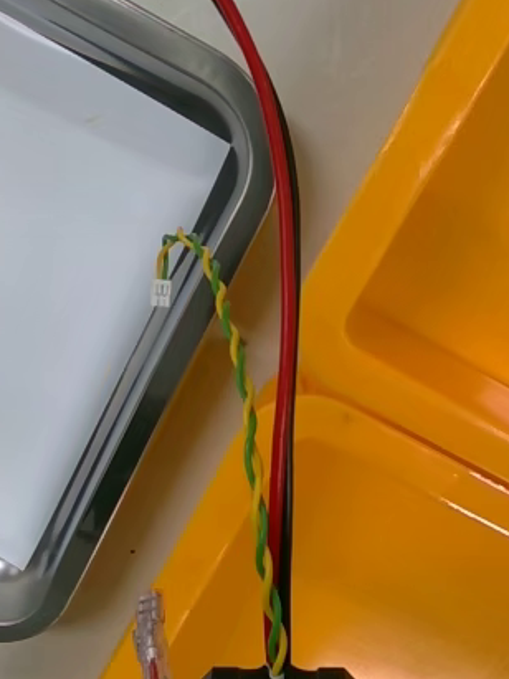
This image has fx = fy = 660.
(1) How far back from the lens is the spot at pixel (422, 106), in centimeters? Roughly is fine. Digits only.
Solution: 18
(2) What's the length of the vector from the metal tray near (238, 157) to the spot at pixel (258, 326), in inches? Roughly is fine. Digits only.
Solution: 3
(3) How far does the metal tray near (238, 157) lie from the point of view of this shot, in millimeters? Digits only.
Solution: 234
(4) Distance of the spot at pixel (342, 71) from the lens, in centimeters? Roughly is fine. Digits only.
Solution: 24
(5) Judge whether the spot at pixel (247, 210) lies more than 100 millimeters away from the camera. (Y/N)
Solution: Y
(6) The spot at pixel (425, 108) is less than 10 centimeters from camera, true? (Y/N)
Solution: N
